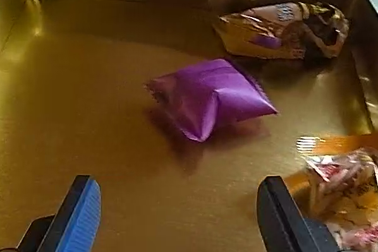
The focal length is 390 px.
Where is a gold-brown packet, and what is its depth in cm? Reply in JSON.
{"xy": [285, 28], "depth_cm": 25.3}
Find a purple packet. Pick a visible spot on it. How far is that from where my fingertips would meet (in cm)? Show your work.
Where the fingertips would meet: pixel (177, 181), depth: about 13.1 cm
Purple packet: pixel (209, 98), depth: about 21.0 cm
Forward = object depth - fingertip depth = 21.0 - 13.1 = 7.9 cm
Right of the fingertips: about 1.7 cm
Down from the fingertips: about -2.5 cm
Distance = sqrt(forward^2 + right^2 + down^2) = sqrt(7.9^2 + 1.7^2 + (-2.5)^2) = 8.5 cm
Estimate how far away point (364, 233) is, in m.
0.16
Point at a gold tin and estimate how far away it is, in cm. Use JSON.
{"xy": [35, 120], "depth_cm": 22.4}
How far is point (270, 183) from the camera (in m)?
0.10
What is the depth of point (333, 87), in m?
0.27
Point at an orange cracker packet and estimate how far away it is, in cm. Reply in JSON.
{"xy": [367, 205], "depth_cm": 16.8}
